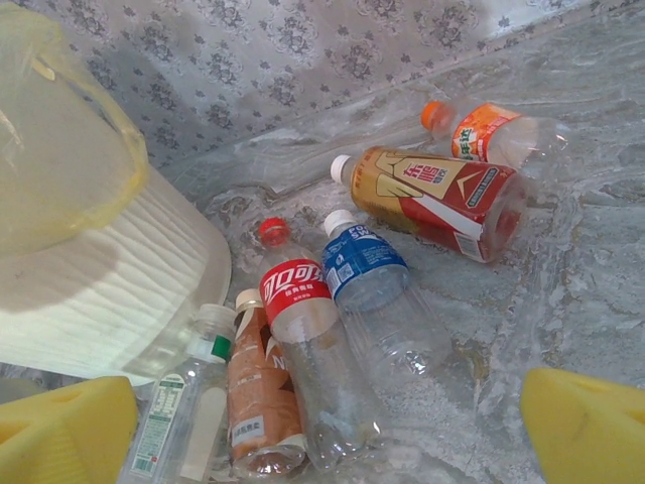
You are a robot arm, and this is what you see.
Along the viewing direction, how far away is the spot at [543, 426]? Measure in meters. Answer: 0.085 m.
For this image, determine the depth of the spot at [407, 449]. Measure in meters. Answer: 0.280 m.
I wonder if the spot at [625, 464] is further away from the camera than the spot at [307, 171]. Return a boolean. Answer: False
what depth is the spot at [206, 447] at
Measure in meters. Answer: 0.357 m.
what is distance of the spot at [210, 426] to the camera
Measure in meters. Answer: 0.367 m.
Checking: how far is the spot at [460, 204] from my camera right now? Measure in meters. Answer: 0.290 m.
